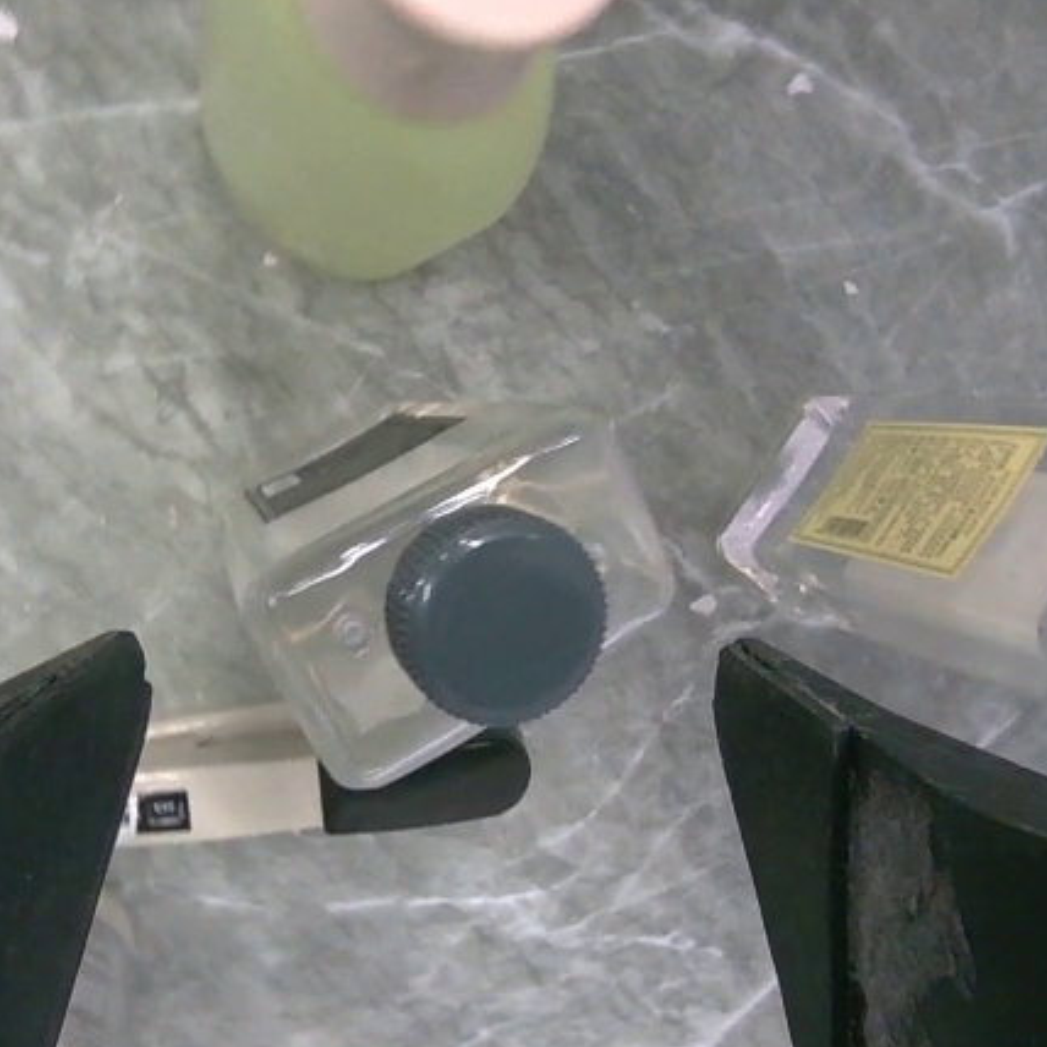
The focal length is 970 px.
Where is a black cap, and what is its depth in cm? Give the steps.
Location: (492, 590)
Edges: (418, 535), (574, 690)
Apparent size = √((574 - 418)² + (690 - 535)²) = 220 px
True size ≈ 3.6 cm
Depth = focal length · true size / apparent size = 970 · 3.6 / 220 = 15.9 cm
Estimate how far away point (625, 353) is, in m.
0.345
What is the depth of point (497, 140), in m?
0.191
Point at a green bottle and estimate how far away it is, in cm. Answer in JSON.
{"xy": [380, 89], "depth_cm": 16.6}
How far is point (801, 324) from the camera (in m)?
0.364
